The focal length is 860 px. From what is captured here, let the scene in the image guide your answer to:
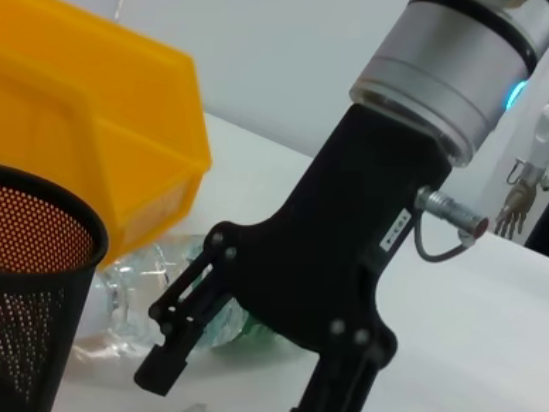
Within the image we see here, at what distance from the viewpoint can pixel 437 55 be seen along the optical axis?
0.32 m

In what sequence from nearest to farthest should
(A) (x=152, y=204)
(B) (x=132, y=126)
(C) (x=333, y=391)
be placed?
1. (C) (x=333, y=391)
2. (A) (x=152, y=204)
3. (B) (x=132, y=126)

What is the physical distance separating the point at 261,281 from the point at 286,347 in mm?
177

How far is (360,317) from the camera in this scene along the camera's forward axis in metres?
0.32

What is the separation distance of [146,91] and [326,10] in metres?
0.32

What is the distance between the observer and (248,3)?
0.82m

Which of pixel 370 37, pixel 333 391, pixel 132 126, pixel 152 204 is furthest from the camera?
pixel 370 37

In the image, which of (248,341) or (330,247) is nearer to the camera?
(330,247)

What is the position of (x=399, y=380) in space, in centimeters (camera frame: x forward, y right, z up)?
(50.9, 7.2, -10.1)

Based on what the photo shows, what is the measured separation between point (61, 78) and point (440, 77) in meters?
0.19

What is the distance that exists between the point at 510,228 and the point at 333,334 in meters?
2.32

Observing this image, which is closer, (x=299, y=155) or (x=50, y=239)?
(x=50, y=239)

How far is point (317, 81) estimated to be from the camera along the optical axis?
2.734 feet

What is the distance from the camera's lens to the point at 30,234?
34.1 centimetres

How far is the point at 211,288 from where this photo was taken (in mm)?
346

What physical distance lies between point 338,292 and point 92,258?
3.54 inches

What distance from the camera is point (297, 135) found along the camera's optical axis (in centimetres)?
85.5

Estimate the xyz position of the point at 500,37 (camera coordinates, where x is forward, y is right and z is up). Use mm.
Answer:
(319, 81, 61)

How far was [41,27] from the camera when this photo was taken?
0.55m

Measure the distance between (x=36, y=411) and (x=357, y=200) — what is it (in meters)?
0.14

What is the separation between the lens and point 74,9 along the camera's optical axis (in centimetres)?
54.3

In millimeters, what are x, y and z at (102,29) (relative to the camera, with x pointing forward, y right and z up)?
(539, -109, 112)
